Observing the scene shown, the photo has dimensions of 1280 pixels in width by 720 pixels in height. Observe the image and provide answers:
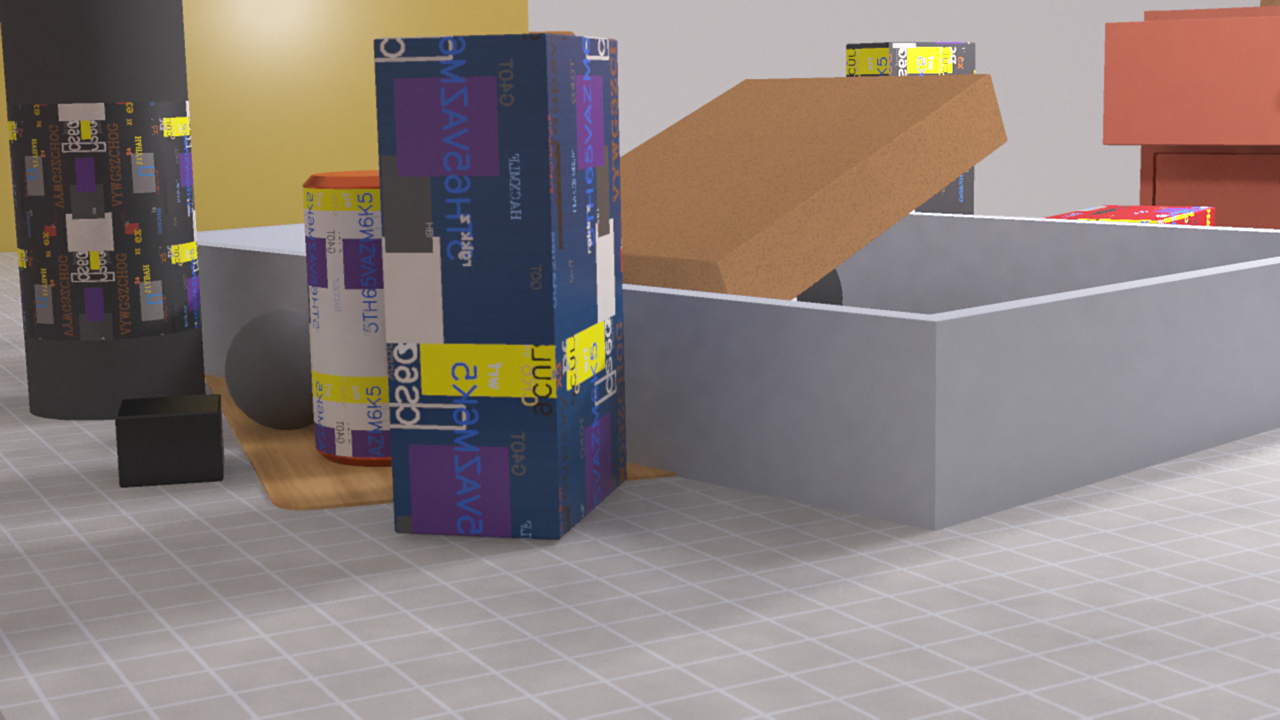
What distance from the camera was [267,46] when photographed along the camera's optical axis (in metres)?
1.93

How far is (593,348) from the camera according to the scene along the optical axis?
649 millimetres

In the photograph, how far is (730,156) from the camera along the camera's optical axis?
88.1cm

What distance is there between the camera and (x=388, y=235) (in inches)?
23.94

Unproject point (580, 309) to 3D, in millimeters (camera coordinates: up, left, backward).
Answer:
(18, 21, -631)

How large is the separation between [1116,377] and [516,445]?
0.25m

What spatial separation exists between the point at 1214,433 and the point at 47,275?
552 millimetres

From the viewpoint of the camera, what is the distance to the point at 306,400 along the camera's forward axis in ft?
2.62

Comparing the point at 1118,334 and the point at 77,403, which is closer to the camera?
the point at 1118,334

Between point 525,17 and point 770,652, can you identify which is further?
point 525,17

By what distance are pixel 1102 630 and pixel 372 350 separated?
339 mm

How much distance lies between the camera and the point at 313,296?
0.74 meters

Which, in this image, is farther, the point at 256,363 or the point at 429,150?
the point at 256,363

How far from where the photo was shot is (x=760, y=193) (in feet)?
2.68

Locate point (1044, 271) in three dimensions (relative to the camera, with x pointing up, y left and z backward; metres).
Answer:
(0.052, -0.238, -1.031)

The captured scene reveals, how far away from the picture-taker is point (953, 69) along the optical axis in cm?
116.0

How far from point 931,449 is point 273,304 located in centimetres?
43.6
